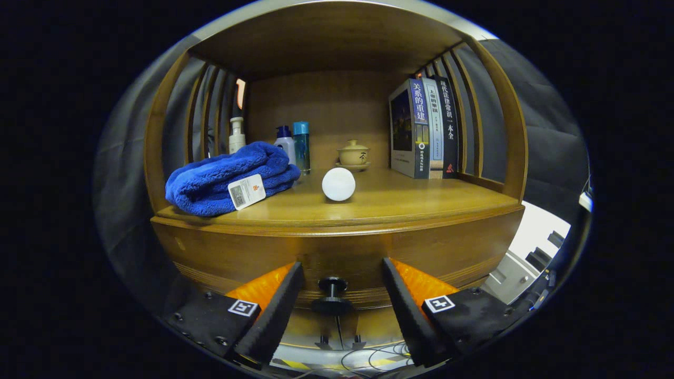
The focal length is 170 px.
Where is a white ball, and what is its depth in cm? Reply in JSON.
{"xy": [338, 179], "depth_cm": 20.2}
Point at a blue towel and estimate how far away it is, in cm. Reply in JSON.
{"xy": [197, 193], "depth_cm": 13.6}
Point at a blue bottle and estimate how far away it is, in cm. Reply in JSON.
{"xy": [300, 127], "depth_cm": 38.3}
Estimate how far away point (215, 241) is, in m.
0.143
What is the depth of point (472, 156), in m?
0.267
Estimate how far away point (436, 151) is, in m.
0.311
